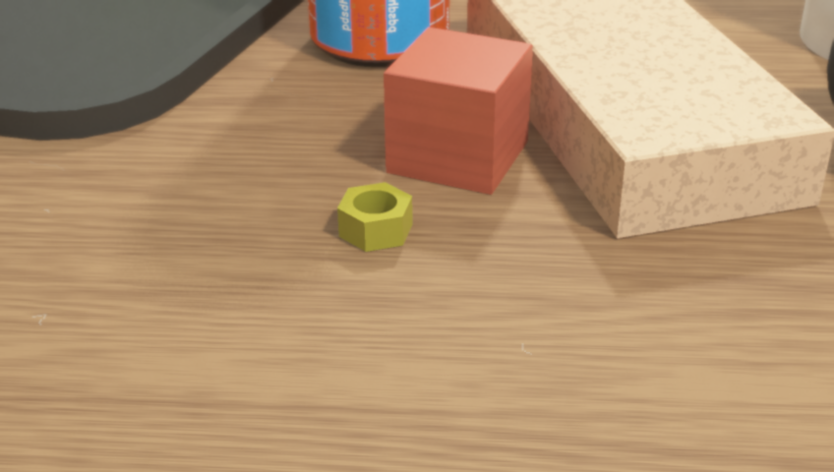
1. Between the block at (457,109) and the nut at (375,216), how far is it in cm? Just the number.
4.3
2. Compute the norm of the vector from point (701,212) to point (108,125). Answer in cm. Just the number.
19.4
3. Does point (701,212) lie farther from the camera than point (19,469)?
yes
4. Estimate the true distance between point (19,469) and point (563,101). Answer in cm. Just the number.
19.2
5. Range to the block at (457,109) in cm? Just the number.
34.8
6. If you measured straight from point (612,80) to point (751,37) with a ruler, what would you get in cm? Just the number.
11.5
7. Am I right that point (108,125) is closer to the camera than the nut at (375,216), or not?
no
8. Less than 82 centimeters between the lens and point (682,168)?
yes
